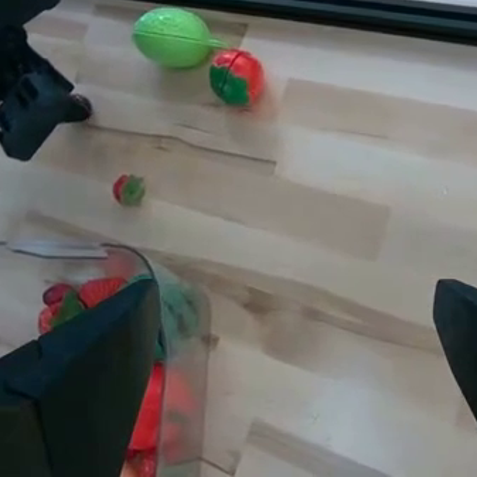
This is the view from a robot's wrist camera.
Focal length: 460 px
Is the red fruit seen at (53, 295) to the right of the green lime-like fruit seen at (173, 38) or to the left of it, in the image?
Left.
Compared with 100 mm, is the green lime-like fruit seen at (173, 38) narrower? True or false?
True.
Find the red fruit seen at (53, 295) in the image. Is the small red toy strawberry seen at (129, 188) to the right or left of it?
Right.
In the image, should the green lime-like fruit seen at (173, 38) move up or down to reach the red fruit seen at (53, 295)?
Down.
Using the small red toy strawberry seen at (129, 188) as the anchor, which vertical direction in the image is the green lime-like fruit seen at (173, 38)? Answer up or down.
Up.
